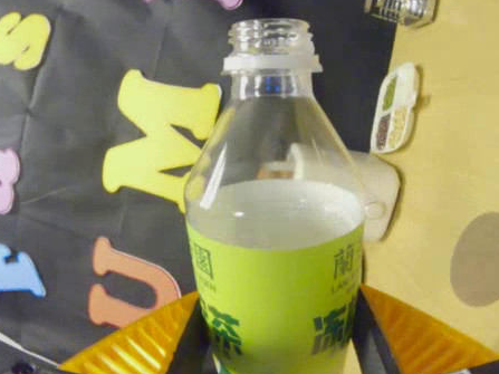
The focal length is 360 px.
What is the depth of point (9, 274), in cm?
85.6
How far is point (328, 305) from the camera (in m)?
0.102
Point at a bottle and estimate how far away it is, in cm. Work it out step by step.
Location: (274, 180)
Opposite edges: (189, 235), (363, 215)
Apparent size = √((363 − 189)² + (235 − 215)²) = 175 px
True size ≈ 5.2 cm
Distance from the camera = focal length × true size ÷ apparent size = 360 × 5.2 ÷ 175 = 10.7 cm
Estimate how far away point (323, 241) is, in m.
0.097
